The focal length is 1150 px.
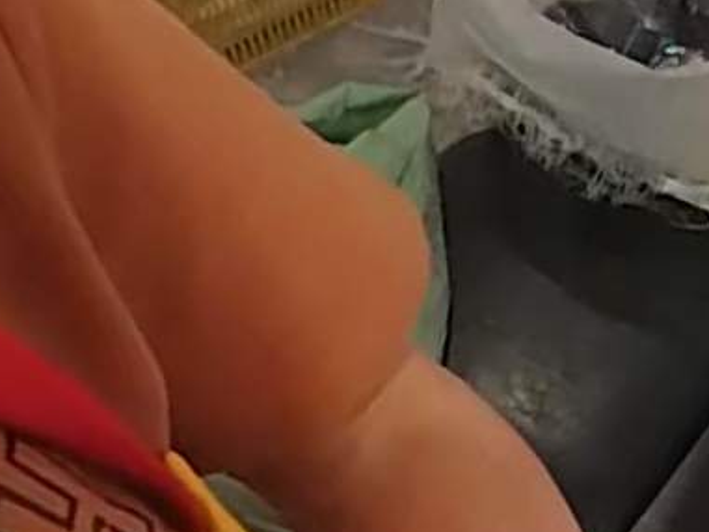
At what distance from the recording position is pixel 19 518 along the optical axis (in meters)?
0.183

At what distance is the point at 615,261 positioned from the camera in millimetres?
1181

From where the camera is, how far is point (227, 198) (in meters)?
0.252

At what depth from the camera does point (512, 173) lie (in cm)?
126.6

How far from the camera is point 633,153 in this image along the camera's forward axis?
113.7cm

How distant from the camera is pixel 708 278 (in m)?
1.140

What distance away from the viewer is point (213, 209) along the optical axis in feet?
0.817

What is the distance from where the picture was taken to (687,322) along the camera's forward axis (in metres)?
1.123
